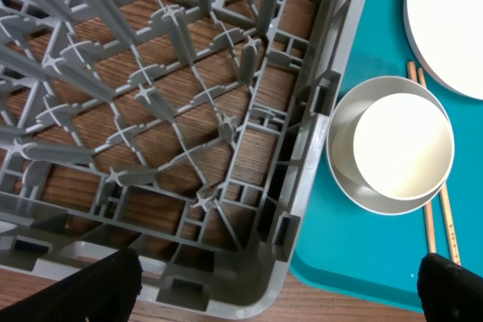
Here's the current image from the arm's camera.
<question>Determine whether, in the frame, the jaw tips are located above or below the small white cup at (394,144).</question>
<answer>below</answer>
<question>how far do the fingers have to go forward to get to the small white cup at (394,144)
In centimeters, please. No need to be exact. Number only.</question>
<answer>12</answer>
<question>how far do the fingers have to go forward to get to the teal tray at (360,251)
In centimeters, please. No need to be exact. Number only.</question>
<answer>15</answer>
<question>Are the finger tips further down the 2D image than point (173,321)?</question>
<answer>no</answer>
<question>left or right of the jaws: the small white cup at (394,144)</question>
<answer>right</answer>
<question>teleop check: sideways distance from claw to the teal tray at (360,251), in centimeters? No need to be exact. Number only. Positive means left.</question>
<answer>-8</answer>
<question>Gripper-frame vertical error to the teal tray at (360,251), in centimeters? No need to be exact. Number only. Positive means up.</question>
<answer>-14</answer>
